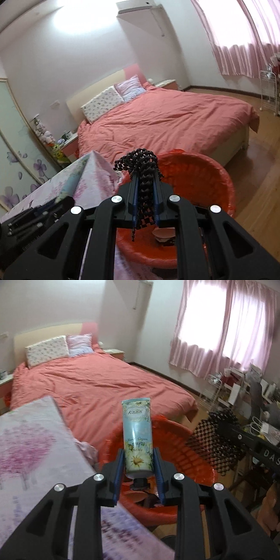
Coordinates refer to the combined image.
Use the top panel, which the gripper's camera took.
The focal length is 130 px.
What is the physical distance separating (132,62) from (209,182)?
8.220 ft

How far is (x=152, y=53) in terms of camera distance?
226.8cm

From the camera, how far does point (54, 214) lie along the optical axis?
105 mm

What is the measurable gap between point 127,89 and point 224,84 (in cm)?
180.7

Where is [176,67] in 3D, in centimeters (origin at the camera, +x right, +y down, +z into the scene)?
(79.0, -160.1, 254.8)

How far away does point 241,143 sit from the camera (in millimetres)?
899

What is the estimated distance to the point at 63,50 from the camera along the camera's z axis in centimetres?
166.4

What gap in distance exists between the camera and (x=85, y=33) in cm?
168.1

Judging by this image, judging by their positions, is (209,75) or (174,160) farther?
(209,75)

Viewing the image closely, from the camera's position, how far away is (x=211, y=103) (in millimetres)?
946

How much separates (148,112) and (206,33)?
6.002 ft

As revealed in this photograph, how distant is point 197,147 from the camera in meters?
0.661

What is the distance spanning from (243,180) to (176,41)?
2907 millimetres

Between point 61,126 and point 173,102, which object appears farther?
point 61,126

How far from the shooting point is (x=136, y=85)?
2185mm

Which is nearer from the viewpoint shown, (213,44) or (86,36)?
(213,44)

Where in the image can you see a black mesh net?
[144,172]

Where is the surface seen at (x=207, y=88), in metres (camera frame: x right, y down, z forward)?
(1.423, -1.111, 2.418)
